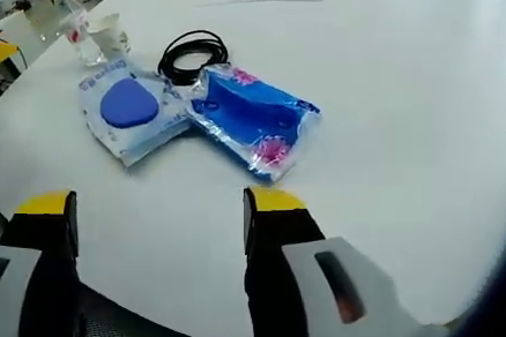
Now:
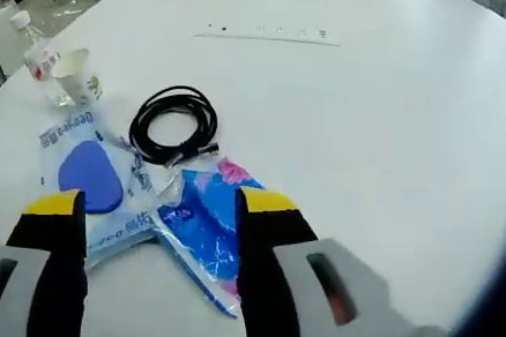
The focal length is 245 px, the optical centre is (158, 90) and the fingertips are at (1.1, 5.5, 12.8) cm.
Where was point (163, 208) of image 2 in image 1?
[195, 100]
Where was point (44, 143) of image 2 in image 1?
[83, 88]
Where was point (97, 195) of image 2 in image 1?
[137, 112]
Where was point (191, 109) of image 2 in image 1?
[206, 47]
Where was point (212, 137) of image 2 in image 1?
[225, 60]
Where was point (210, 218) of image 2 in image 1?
[232, 99]
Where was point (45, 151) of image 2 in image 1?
[85, 93]
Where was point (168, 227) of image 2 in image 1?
[200, 115]
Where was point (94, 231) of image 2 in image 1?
[136, 138]
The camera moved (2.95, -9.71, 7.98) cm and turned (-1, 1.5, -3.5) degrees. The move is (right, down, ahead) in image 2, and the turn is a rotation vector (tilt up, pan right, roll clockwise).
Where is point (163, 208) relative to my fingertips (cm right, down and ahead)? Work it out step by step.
In image 1: (195, 100)
Lens distortion: too large to triangulate
Depth by eye ≈ 20.3 cm
Right of the camera ≈ 0.5 cm
Down from the camera ≈ 10.7 cm
Offset = (right, down, depth) - fingertips = (0.5, 10.7, 20.3) - (1.1, 5.5, 12.8) = (-0.6, 5.2, 7.5) cm
Between the fingers? no
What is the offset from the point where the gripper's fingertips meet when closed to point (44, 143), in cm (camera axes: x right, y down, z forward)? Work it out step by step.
In image 1: (83, 88)
Lens distortion: too large to triangulate
Depth by eye ≈ 32.6 cm
Right of the camera ≈ -16.7 cm
Down from the camera ≈ 7.9 cm
Offset = (right, down, depth) - fingertips = (-16.7, 7.9, 32.6) - (1.1, 5.5, 12.8) = (-17.8, 2.4, 19.8) cm
Between the fingers? no
